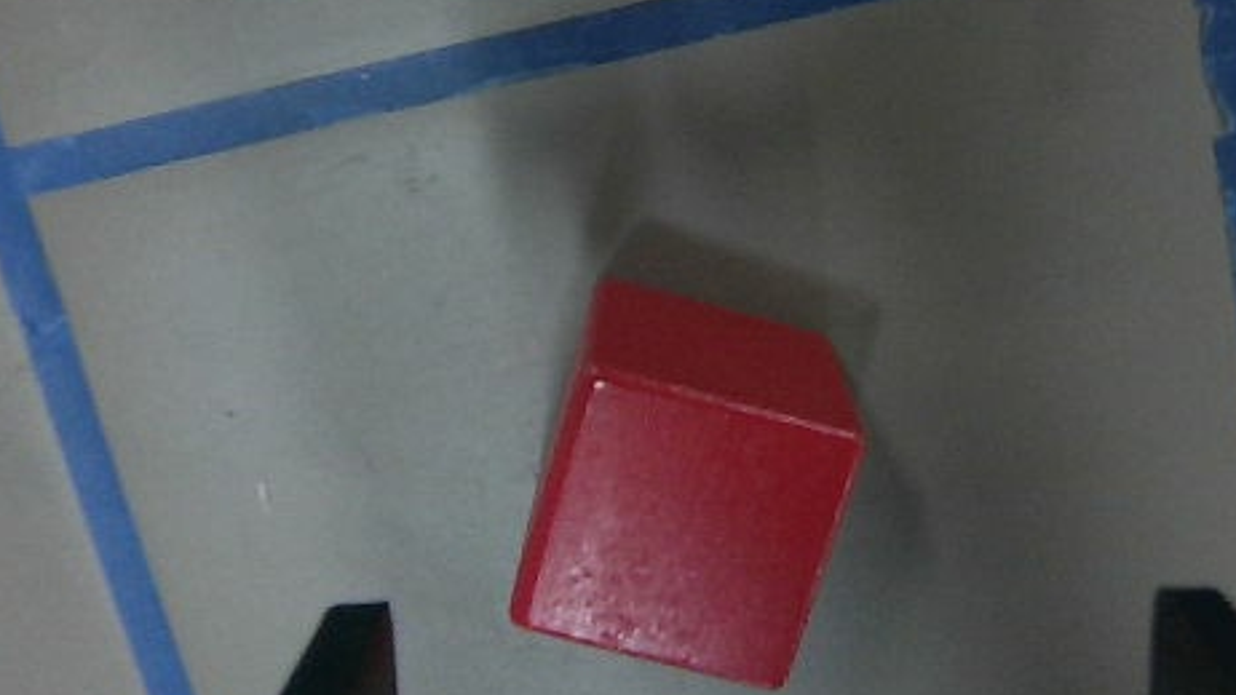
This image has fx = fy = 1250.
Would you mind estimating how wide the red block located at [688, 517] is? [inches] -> around 2.0 inches
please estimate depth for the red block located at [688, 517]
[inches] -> around 8.3 inches
